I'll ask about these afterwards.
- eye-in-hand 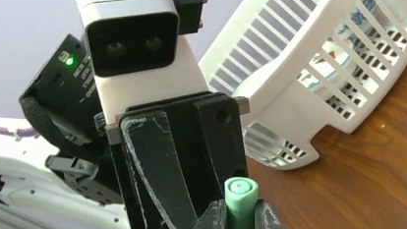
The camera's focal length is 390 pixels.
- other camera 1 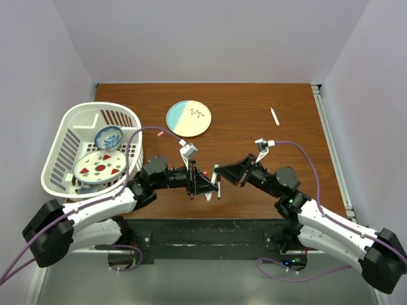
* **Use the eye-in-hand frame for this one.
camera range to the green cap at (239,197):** 0.136 metres
